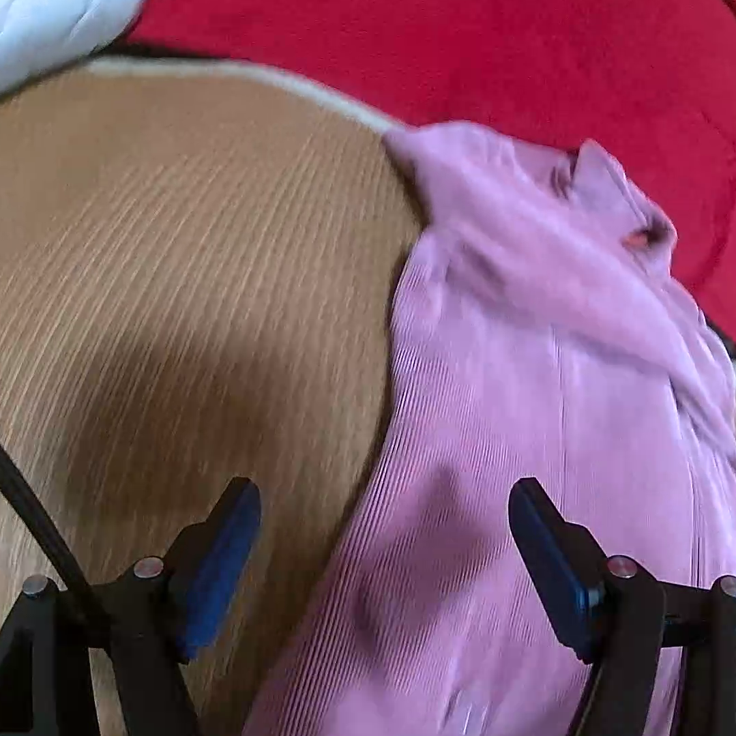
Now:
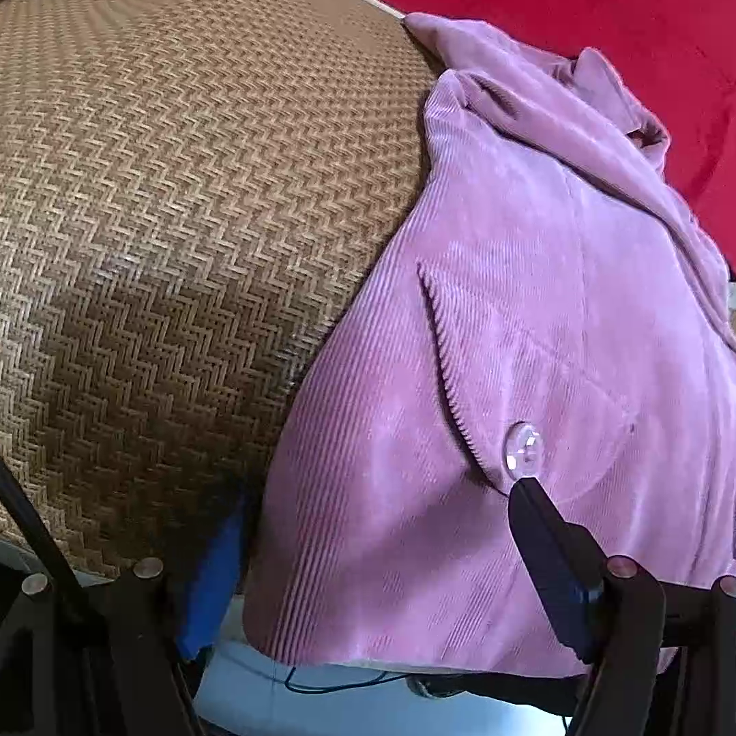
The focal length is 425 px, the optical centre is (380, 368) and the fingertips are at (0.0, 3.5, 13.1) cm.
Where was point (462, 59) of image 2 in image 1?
[444, 205]
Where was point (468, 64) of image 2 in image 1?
[449, 214]
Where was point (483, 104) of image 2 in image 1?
[465, 276]
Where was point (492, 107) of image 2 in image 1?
[475, 279]
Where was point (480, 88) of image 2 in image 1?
[462, 254]
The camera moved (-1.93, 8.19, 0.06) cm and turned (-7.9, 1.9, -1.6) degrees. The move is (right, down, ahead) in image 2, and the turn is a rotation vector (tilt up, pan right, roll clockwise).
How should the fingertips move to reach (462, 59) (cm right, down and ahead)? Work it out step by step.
In image 1: (444, 205)
Lens distortion: too large to triangulate
Depth by eye ~ 21.8 cm
Right of the camera ~ 5.4 cm
Down from the camera ~ -20.1 cm
Offset = (right, down, depth) - fingertips = (5.4, -20.1, 21.8) - (0.0, 3.5, 13.1) = (5.4, -23.6, 8.7) cm
Between the fingers? no
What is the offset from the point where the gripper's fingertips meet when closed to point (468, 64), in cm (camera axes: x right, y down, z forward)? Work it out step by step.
In image 1: (449, 214)
Lens distortion: too large to triangulate
Depth by eye ~ 21.7 cm
Right of the camera ~ 5.6 cm
Down from the camera ~ -19.5 cm
Offset = (right, down, depth) - fingertips = (5.6, -19.5, 21.7) - (0.0, 3.5, 13.1) = (5.6, -23.0, 8.6) cm
Between the fingers? no
